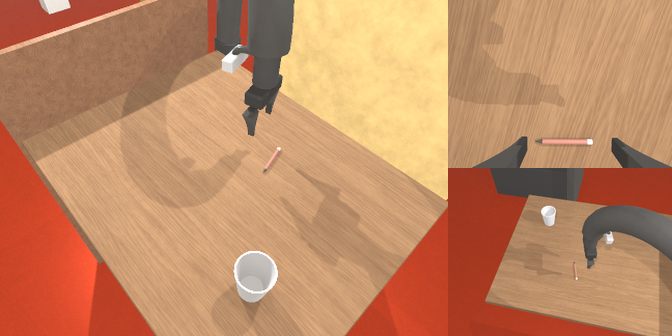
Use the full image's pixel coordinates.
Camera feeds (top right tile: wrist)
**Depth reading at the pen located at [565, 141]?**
Close to 0.231 metres.

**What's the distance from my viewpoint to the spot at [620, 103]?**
Close to 0.234 metres.

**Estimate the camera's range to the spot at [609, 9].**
Roughly 0.222 metres from the viewpoint.

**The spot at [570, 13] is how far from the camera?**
The depth is 0.223 metres.

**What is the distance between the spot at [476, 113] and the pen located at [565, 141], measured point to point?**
approx 0.150 metres

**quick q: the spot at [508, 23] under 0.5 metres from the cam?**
Yes.

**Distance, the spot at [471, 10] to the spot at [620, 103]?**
roughly 0.273 metres

